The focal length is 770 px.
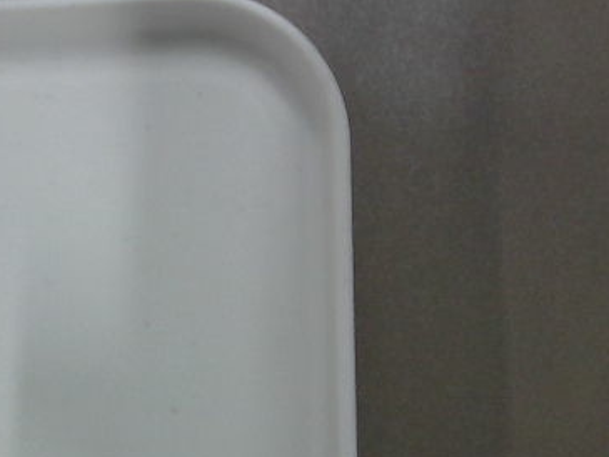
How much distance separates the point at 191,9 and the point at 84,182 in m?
0.047

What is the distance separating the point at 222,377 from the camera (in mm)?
171

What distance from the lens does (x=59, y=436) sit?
0.559 feet

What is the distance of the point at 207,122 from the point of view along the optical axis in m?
0.178

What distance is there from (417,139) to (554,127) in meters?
0.031

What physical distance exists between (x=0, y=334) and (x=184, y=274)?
44 mm

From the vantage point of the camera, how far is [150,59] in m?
0.179

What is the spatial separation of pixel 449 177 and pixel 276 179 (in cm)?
3.9

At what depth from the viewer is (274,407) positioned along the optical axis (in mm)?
170

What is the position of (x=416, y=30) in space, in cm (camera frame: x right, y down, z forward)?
(2.6, -4.7, 18.1)

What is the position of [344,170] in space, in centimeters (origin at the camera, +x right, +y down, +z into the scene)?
(0.9, -1.3, 16.8)

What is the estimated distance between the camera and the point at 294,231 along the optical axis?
17.4cm

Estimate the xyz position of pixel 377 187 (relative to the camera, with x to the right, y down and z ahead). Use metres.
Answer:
(0.017, -0.009, 0.176)

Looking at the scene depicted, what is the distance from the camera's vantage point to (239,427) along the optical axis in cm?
17.0

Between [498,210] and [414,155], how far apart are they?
0.073ft

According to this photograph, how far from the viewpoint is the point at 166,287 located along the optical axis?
0.174m

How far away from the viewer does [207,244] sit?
175 millimetres
